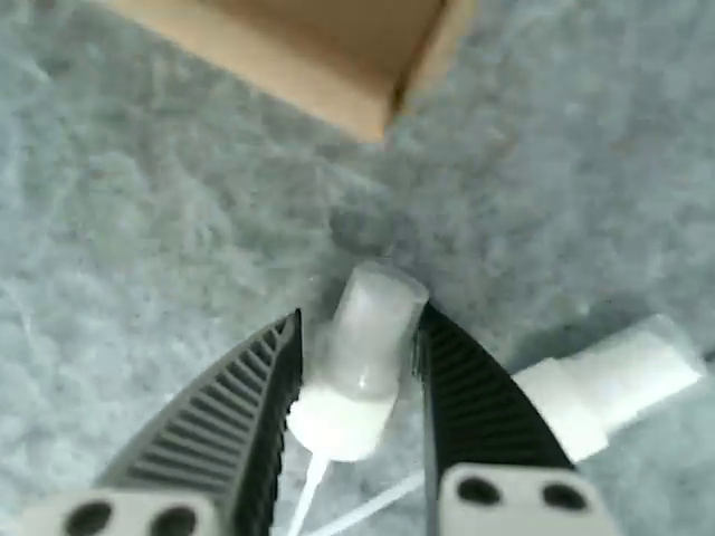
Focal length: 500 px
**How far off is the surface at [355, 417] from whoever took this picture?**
~120 millimetres

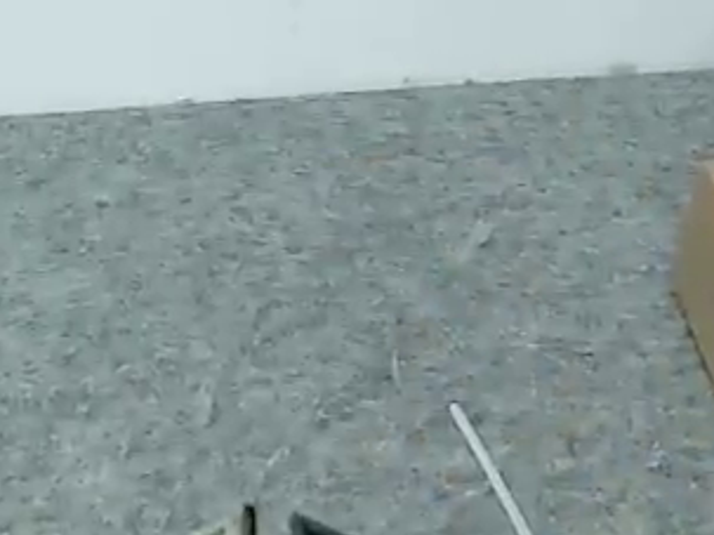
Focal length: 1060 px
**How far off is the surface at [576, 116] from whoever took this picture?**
~470 millimetres

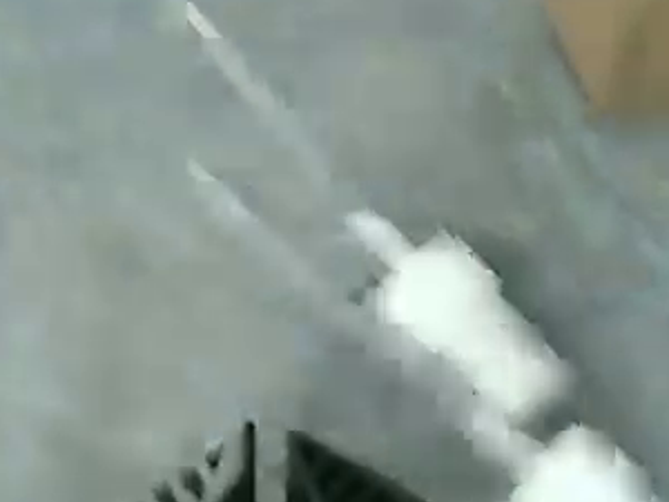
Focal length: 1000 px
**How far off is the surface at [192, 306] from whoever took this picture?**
~222 millimetres

